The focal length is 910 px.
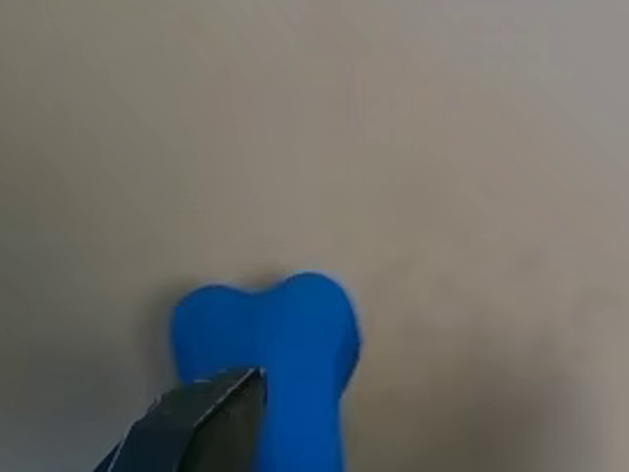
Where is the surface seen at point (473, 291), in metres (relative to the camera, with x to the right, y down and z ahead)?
(0.031, 0.011, 0.175)

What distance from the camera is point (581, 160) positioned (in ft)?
0.60

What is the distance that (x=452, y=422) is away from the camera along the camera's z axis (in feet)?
0.54

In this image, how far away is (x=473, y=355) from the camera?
170 mm

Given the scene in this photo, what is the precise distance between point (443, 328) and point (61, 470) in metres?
0.07

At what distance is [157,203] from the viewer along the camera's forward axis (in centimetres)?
18.8

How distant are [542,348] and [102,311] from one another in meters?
0.08

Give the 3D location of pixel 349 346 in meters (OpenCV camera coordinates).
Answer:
(0.006, 0.019, 0.157)

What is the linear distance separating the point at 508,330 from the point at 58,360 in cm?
8.5

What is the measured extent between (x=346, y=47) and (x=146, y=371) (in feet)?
0.26

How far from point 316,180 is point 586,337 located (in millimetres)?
62

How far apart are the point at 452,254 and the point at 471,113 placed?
32 millimetres

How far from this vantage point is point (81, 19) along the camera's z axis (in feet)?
0.68

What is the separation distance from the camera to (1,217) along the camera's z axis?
0.625 ft

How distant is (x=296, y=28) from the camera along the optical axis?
0.664 feet

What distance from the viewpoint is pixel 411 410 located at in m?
0.17

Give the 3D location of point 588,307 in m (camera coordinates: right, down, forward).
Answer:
(0.053, 0.014, 0.171)

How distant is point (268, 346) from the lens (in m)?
0.16
